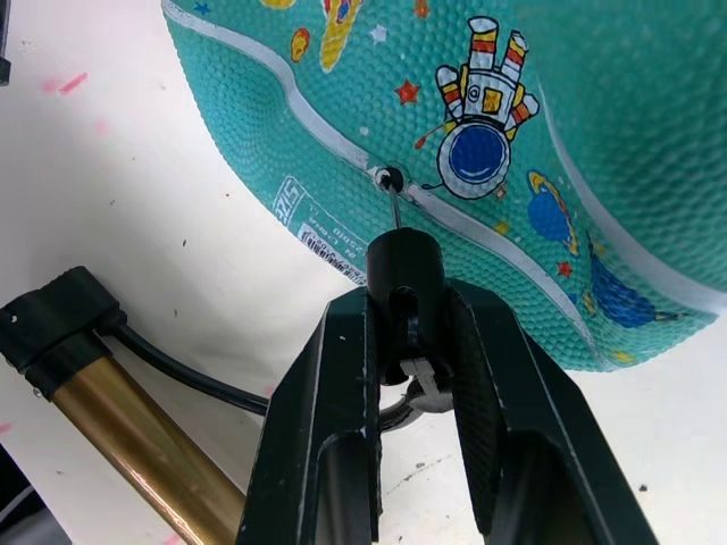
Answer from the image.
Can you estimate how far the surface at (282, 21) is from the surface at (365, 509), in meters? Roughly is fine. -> Roughly 0.11 m.
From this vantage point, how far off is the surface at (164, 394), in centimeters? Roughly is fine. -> Roughly 22 cm.
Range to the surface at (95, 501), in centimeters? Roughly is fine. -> Roughly 22 cm.
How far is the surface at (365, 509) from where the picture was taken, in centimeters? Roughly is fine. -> Roughly 7 cm.
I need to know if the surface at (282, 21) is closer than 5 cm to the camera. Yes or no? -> No.
